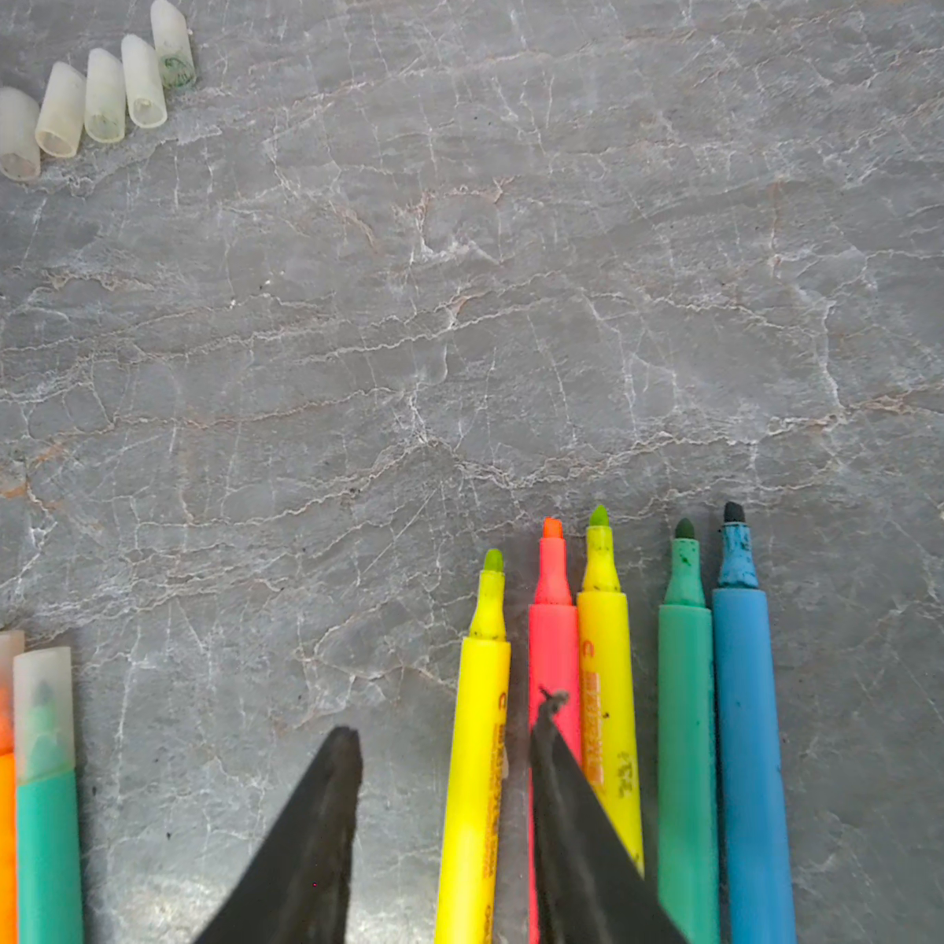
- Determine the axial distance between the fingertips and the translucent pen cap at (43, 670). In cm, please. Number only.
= 6.1
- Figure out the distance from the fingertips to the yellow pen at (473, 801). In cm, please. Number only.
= 6.8
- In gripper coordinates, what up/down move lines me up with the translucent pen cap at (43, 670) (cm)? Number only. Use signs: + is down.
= 4.6
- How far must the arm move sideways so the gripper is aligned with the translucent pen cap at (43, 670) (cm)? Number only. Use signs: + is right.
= -12.3
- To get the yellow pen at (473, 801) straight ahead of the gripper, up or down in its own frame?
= down
